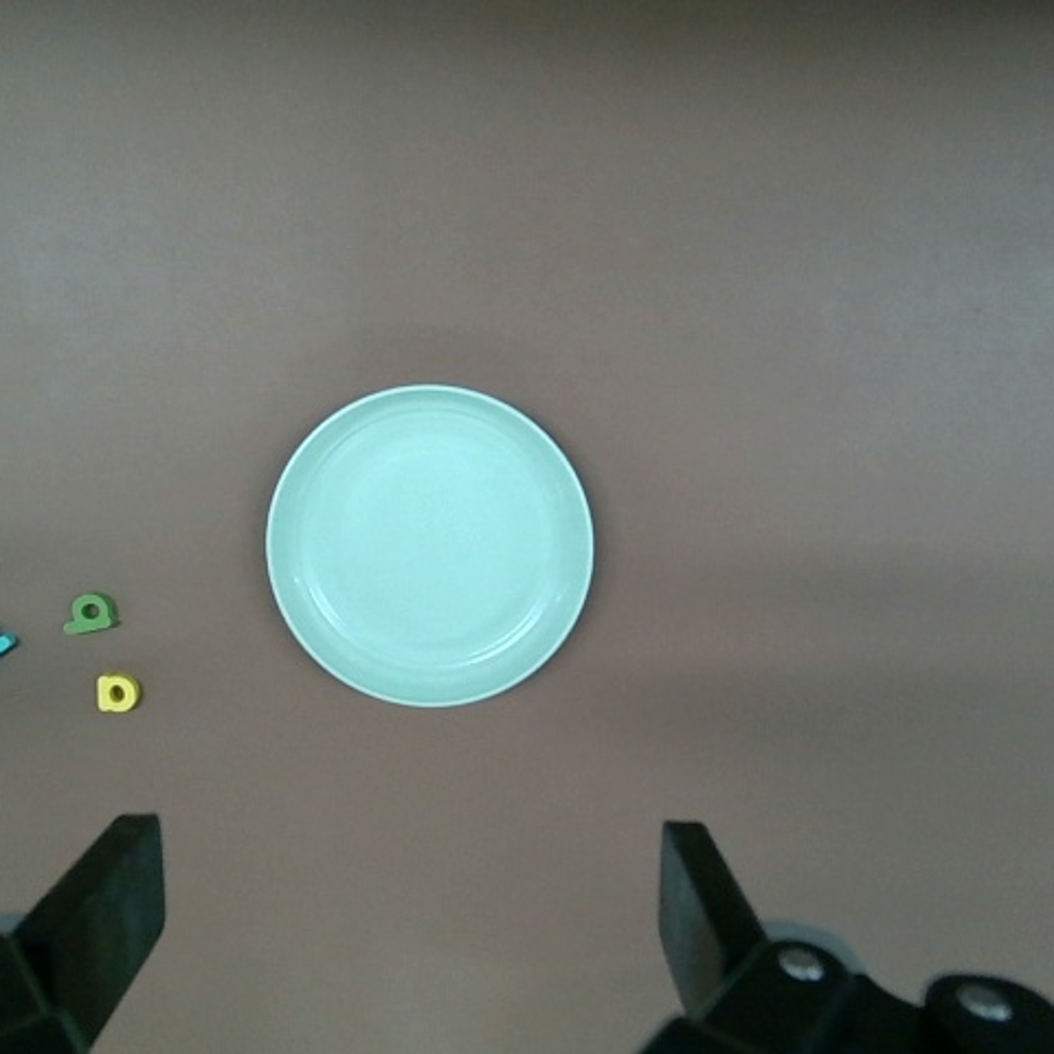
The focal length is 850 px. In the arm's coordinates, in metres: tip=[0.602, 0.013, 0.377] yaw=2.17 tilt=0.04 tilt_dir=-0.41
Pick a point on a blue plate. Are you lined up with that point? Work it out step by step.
Blue plate: at (429, 536)
Spot straight below the gripper: (470, 545)
Gap right in the image ≈ -0.026 m
Gap up in the image ≈ 0.006 m
Image right, in the arm's axes = (cos(yaw), sin(yaw)) = (cos(2.17), sin(2.17)) = (-0.564, 0.826)
Image up, in the arm's axes = (-sin(yaw), cos(yaw)) = (-0.826, -0.564)
Move = gap right × image right + gap up × image up = -0.026 × (-0.564, 0.826) + 0.006 × (-0.826, -0.564) = (0.010, -0.025) m
New position = tip + move = (0.602, 0.013) + (0.010, -0.025) = (0.612, -0.012) m
Length of the move = √(0.010² + (-0.025)²) = 0.027 m
Lined up (within 0.02 m)? 0.027 ≥ 0.02, so no
